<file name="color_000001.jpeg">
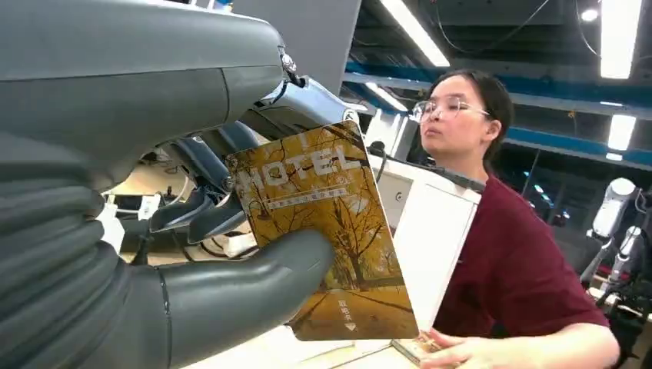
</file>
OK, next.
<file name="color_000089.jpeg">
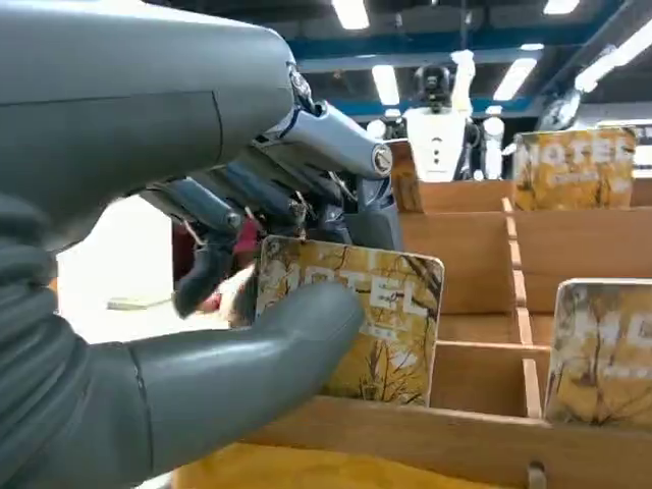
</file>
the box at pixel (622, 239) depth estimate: 19 centimetres
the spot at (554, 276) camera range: 20 centimetres
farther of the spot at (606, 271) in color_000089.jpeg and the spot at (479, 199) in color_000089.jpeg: the spot at (479, 199) in color_000089.jpeg
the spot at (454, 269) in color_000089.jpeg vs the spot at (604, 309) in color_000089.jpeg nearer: the spot at (604, 309) in color_000089.jpeg
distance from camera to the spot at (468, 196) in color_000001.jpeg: 48 centimetres
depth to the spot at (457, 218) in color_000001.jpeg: 48 centimetres
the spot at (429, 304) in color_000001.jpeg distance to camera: 49 centimetres
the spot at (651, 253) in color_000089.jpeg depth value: 19 centimetres
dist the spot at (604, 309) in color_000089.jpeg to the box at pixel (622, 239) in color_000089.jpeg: 13 centimetres
